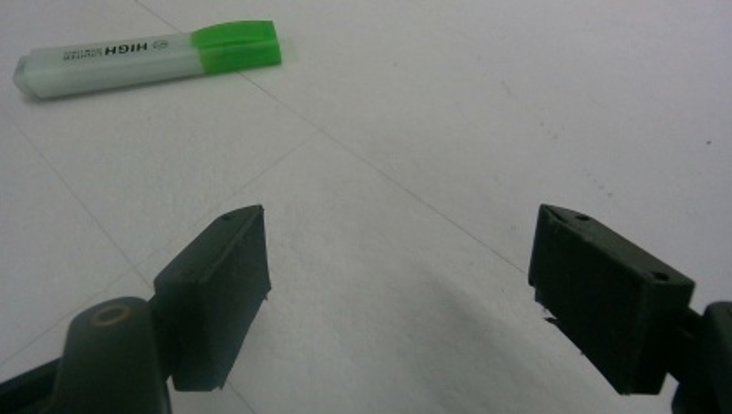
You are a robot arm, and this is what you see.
[request] depth of pixel (668, 64)
(Unit: centimeters) Digits only.
[reply] 21.1
[request] Looking at this photo, what's the depth of the green highlighter at (147, 57)? (Unit: centimeters) Digits only.
[reply] 17.9
[request] Range to pixel (574, 23)? (Unit: centimeters) Digits only.
[reply] 22.9
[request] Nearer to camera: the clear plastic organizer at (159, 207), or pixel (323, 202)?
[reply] not in view
